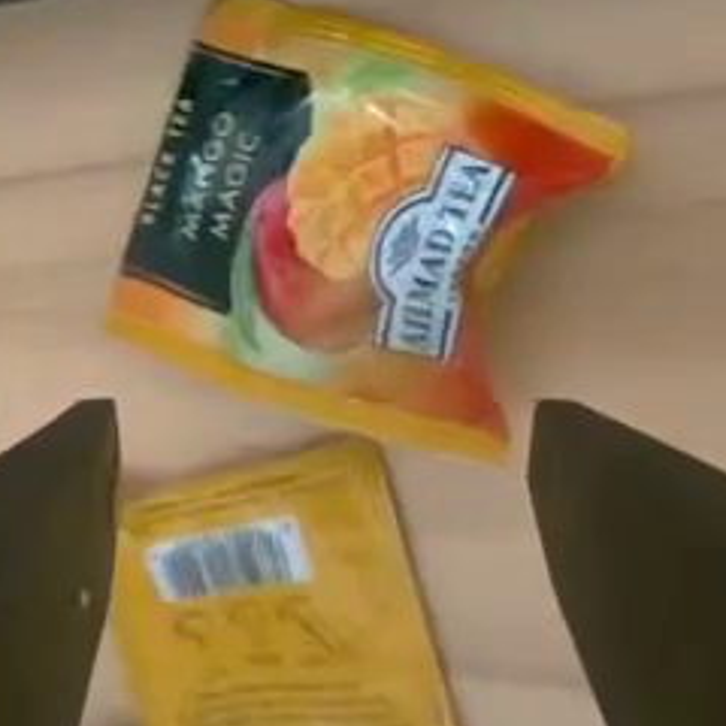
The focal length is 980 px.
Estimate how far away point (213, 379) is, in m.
0.17
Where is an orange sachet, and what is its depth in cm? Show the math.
Pixel: (349, 222)
Edge pixels: (292, 405), (430, 44)
Size in pixels = sqrt((430 - 292)^2 + (405 - 44)^2) = 386 px
Physical size: about 6.3 cm
Depth = focal length * physical size / size in pixels = 980 * 6.3 / 386 = 16.0 cm
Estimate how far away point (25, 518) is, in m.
0.07
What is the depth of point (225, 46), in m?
0.17
